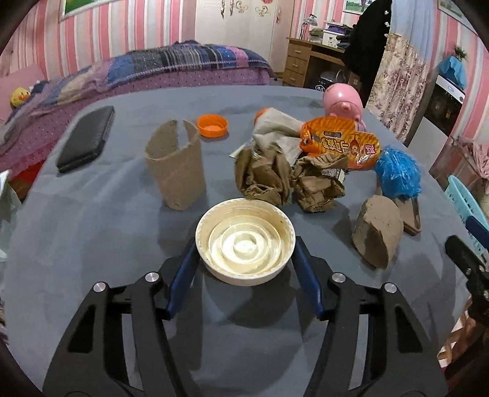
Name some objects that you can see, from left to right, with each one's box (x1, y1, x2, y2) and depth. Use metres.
brown cardboard piece: [145, 120, 206, 210]; 0.131 m
orange bottle cap: [197, 114, 228, 138]; 0.239 m
crumpled brown paper: [235, 144, 291, 206]; 0.134 m
crumpled brown paper: [291, 153, 348, 212]; 0.150 m
orange snack wrapper: [300, 116, 381, 170]; 0.210 m
pink piggy bank: [323, 83, 366, 128]; 0.258 m
brown cardboard piece: [348, 72, 362, 92]; 1.428 m
brown cardboard piece: [352, 195, 403, 269]; 0.114 m
blue plastic bag: [376, 145, 421, 198]; 0.147 m

